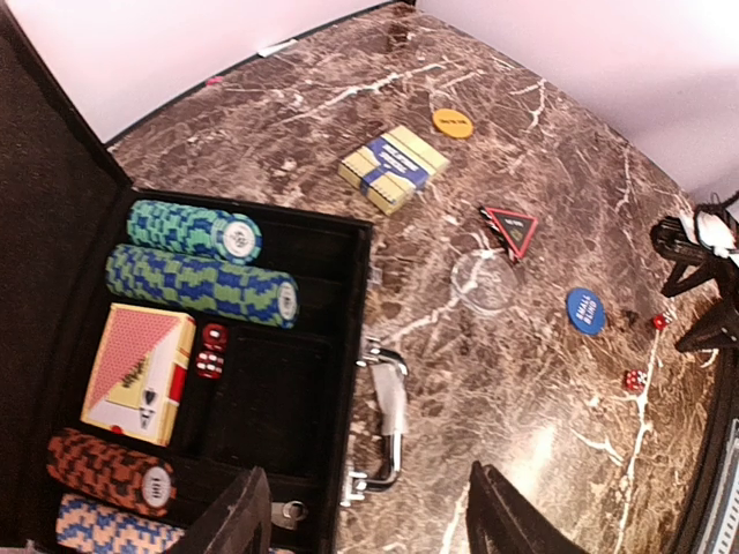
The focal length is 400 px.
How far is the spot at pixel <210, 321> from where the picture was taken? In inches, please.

10.5 inches

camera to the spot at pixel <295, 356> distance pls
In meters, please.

0.281 meters

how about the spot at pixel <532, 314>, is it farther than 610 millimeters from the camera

no

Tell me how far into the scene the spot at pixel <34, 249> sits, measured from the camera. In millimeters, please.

205 millimeters

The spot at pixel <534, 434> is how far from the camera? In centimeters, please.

28.4 centimeters

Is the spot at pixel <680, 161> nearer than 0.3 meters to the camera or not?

no

